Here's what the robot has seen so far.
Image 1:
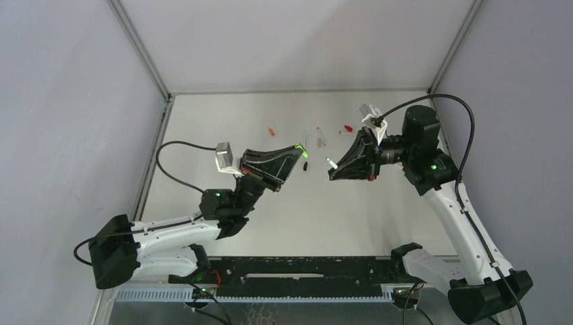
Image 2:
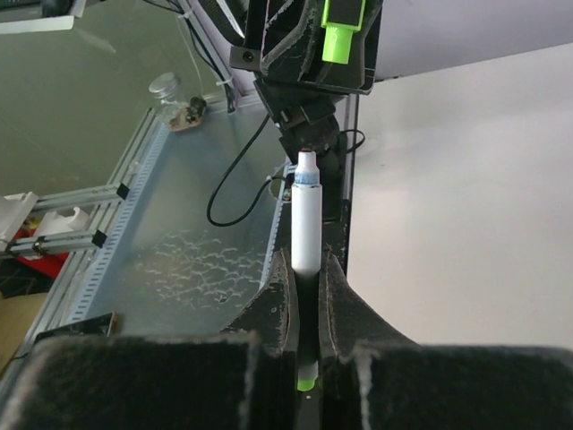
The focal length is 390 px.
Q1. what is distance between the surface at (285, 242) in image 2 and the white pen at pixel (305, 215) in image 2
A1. 50.9 cm

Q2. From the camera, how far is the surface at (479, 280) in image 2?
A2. 46.9 cm

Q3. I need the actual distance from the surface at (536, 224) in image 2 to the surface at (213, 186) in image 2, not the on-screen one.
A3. 55.8 cm

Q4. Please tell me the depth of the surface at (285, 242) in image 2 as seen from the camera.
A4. 62.1 cm

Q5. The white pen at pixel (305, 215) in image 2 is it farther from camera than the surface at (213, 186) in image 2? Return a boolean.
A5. false

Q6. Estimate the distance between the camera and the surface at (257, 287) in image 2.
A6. 59.0 cm

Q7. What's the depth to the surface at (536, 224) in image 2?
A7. 48.0 cm

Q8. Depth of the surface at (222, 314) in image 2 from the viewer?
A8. 58.5 cm

